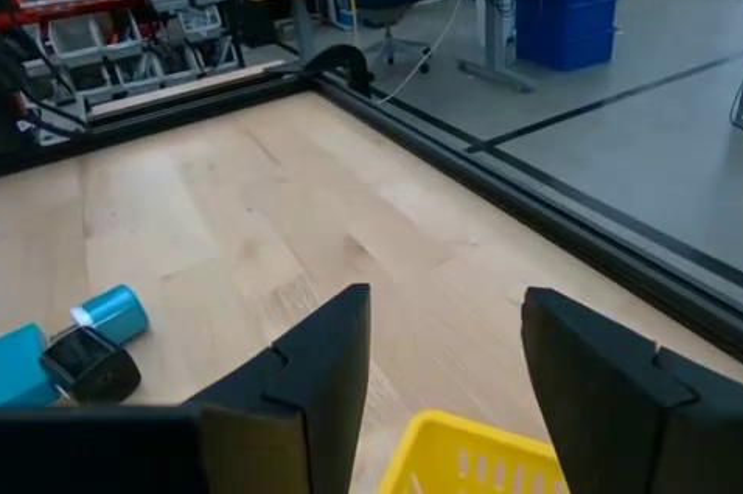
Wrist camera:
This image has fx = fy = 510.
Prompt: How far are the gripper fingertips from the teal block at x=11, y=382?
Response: It's 0.288 meters.

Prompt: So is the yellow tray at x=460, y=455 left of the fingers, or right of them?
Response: Pretty sure it's right.

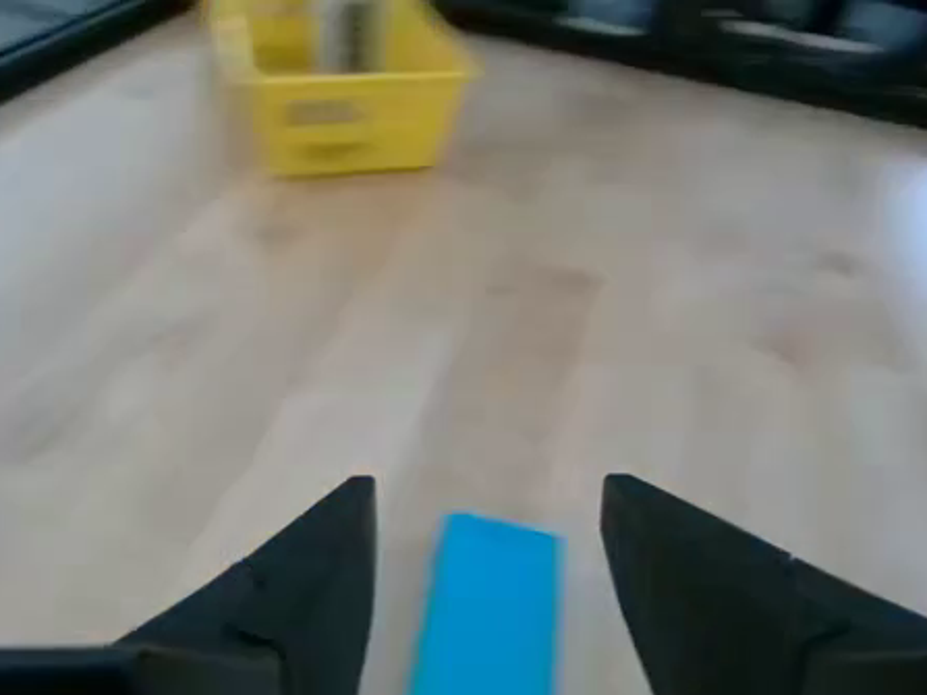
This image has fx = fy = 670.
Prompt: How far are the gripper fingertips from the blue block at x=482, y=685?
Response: It's 0.077 meters.

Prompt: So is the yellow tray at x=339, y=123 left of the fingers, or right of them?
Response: Pretty sure it's left.

